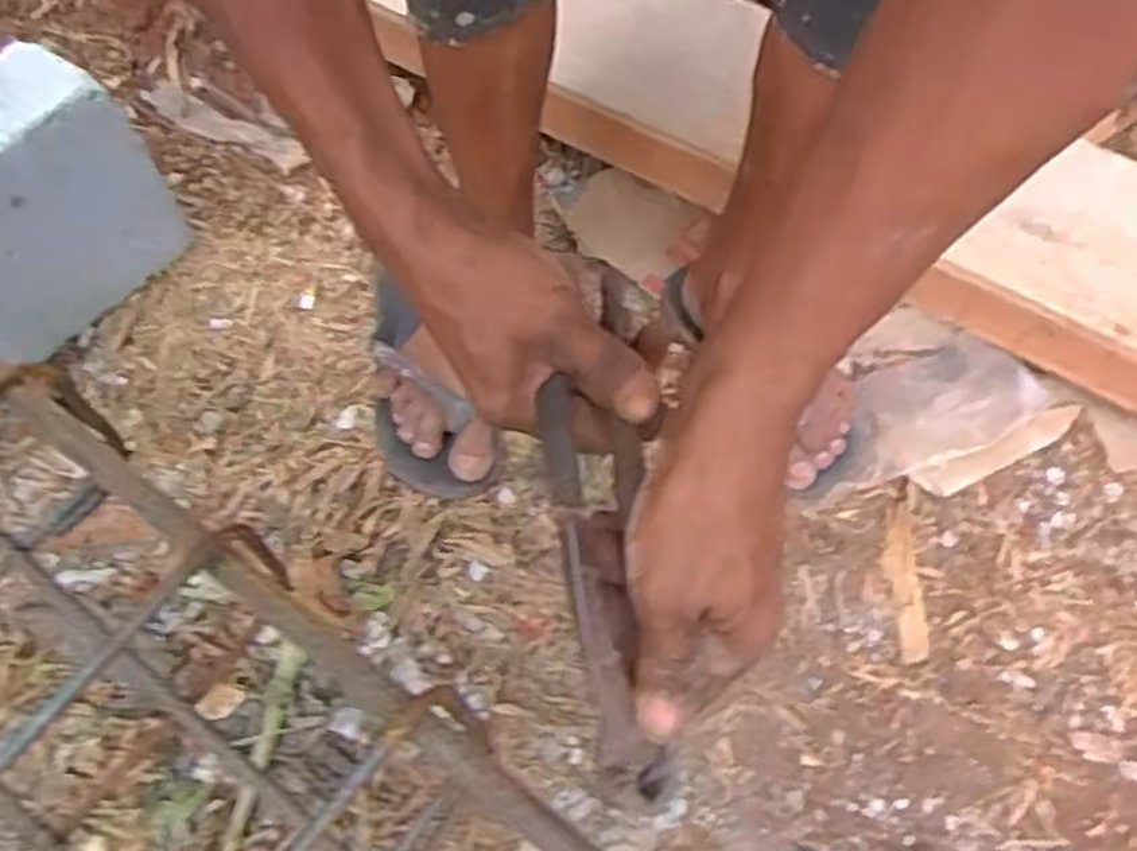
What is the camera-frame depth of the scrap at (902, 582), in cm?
69.0
